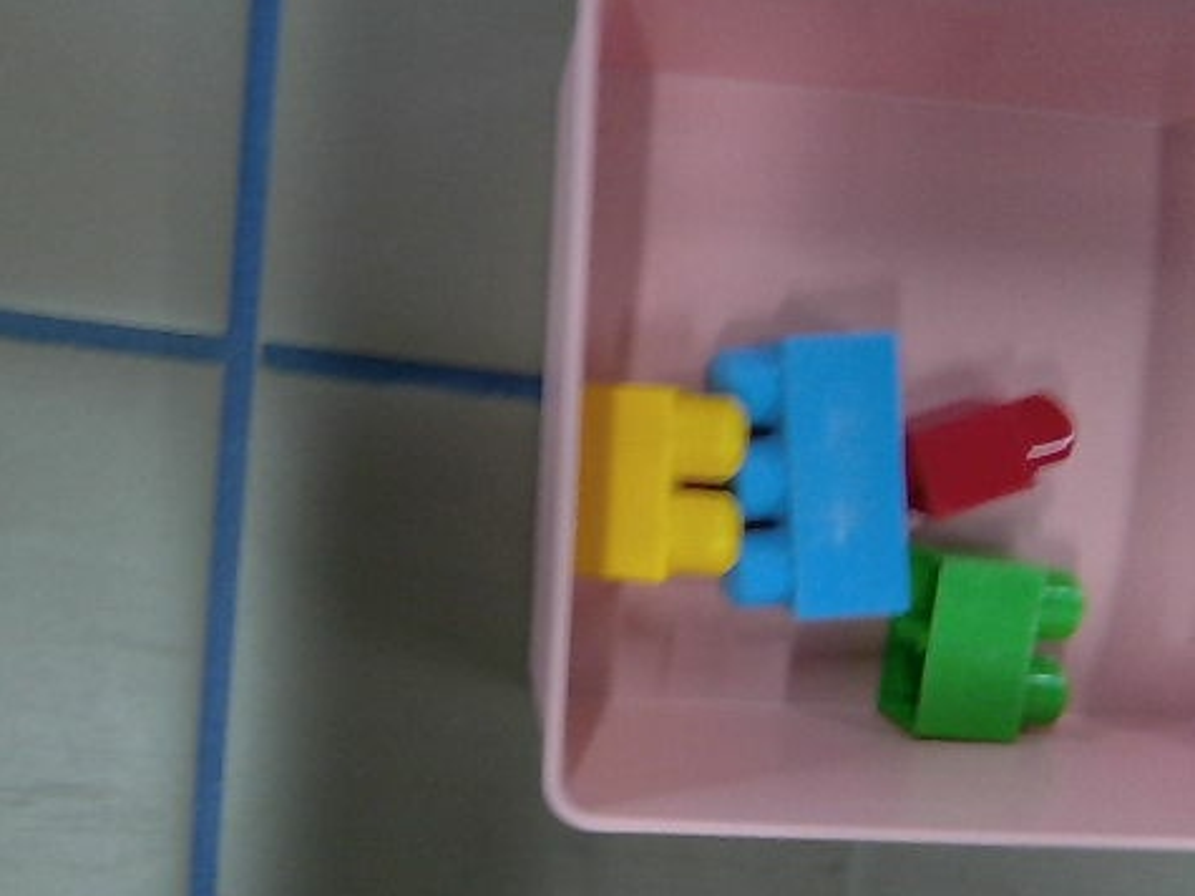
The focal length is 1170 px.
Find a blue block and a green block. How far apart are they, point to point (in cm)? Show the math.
Blue block: pixel (821, 489), depth ≈ 39.2 cm
Green block: pixel (967, 678), depth ≈ 40.0 cm
Difference in the image plane ≈ 8.3 cm
Depth difference = 40.0 - 39.2 = 0.8 cm
Distance = √(difference in the image plane² + depth difference²) = √(8.3² + 0.8²) = 8.3 cm
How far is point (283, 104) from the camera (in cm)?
39.8
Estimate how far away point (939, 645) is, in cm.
39.9
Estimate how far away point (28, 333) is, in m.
0.40
